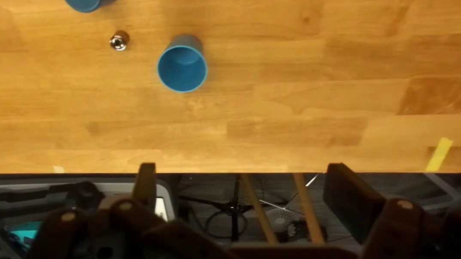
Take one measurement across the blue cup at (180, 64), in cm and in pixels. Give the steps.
Real span ~ 8.1 cm
Edge pixels: (157, 70), (204, 58)
Apparent span = sqrt((204 - 157)**2 + (70 - 58)**2) = 49 px
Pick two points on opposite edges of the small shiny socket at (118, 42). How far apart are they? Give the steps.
Real span ~ 3.4 cm
Edge pixels: (115, 50), (124, 31)
Apparent span = sqrt((124 - 115)**2 + (50 - 31)**2) = 21 px
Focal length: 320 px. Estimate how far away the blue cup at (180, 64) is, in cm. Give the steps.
Depth = focal length * real span / apparent span = 320 * 8.1 / 49 = 52.9 cm
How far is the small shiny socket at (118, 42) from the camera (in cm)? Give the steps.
Depth = focal length * real span / apparent span = 320 * 3.4 / 21 = 51.8 cm
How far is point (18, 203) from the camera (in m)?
1.20
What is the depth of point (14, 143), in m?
0.71
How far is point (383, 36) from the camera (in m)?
0.51
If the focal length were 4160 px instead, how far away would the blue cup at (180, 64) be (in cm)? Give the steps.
Depth = focal length * real span / apparent span = 4160 * 8.1 / 49 = 687.7 cm
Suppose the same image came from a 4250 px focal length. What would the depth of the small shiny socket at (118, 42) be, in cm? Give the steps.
Depth = focal length * real span / apparent span = 4250 * 3.4 / 21 = 688.1 cm
